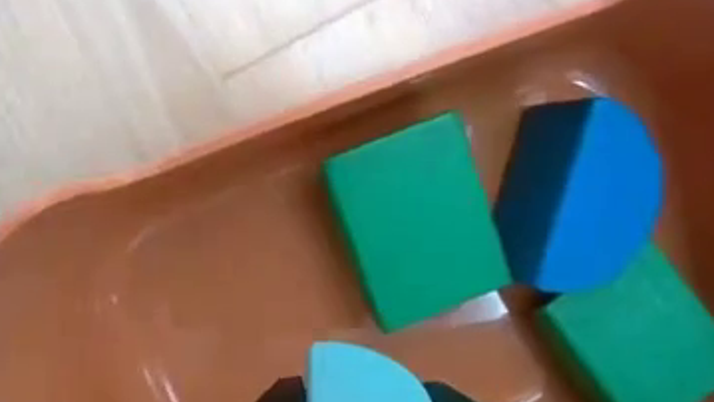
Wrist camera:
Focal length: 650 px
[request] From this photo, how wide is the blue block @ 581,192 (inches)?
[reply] I'd say 1.3 in.
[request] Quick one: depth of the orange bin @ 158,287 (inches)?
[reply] It's 6.0 in away.
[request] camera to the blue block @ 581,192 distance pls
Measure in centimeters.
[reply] Estimated at 12.6 cm.
